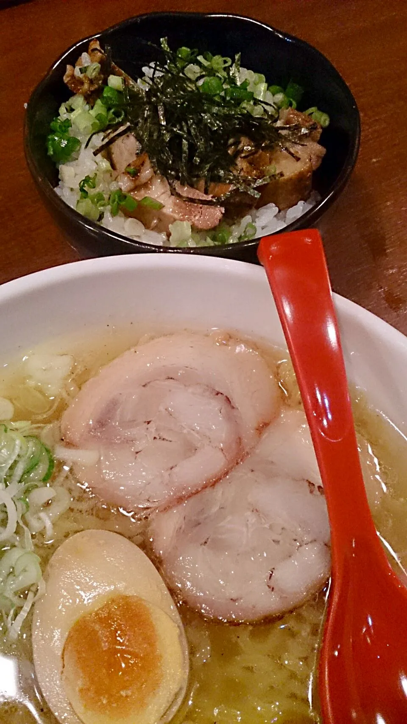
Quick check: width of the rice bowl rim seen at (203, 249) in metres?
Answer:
approximately 0.120m
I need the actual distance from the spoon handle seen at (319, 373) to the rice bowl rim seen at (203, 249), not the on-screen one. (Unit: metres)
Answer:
approximately 0.061m
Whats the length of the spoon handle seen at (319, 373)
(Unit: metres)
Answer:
approximately 0.105m
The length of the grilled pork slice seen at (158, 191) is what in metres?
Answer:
approximately 0.049m
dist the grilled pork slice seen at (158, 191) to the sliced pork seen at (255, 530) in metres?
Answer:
approximately 0.134m
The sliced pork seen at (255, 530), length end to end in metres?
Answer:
approximately 0.077m
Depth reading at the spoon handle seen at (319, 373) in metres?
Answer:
approximately 0.250m
